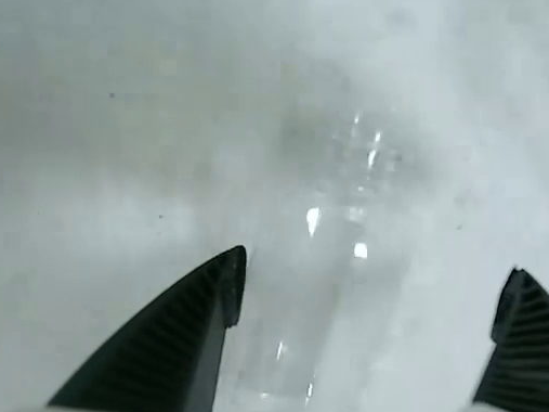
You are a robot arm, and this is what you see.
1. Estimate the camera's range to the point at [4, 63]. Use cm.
13.3 cm or so.
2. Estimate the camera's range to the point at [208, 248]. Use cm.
15.1 cm or so.
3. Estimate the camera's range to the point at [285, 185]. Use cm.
14.2 cm or so.
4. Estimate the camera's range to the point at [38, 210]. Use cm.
14.8 cm or so.
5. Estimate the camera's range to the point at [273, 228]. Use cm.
14.7 cm or so.
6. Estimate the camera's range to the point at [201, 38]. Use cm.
12.9 cm or so.
